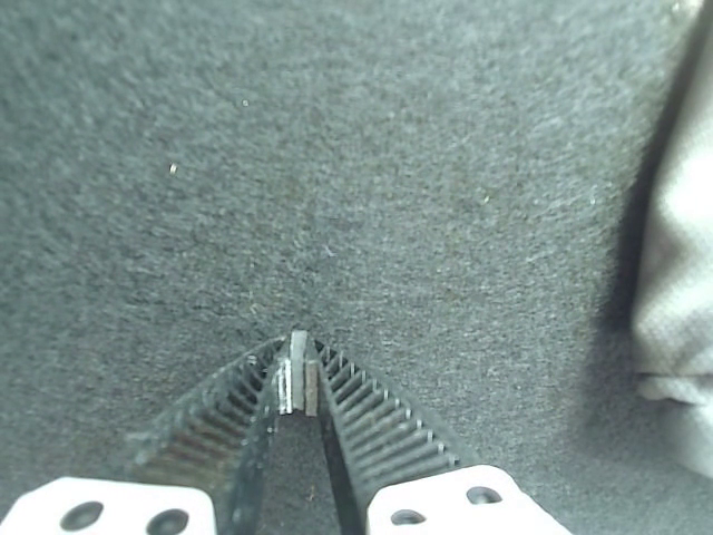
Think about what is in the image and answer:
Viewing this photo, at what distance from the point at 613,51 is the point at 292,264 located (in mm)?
92

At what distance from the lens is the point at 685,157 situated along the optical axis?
12.2 cm

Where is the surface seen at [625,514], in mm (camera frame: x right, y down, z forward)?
(85, 77, 153)

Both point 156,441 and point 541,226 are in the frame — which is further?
point 541,226

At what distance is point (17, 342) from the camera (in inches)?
5.15

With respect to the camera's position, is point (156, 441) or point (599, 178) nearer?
point (156, 441)

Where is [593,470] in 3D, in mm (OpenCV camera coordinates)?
(73, 62, 149)

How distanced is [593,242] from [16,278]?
146mm

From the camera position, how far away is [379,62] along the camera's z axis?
4.56 inches

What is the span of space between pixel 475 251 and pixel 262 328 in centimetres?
5.9

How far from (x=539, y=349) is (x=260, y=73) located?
102 millimetres

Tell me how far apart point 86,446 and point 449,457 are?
0.106 metres

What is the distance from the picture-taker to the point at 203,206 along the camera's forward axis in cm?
12.2

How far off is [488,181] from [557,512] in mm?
102

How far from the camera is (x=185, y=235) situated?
0.124 m

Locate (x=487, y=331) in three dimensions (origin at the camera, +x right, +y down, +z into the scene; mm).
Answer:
(39, 20, 138)

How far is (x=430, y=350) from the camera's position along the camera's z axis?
0.452 feet

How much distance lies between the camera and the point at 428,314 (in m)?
0.136

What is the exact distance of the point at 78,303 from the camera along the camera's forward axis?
0.421 ft

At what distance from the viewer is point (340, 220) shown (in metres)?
0.126
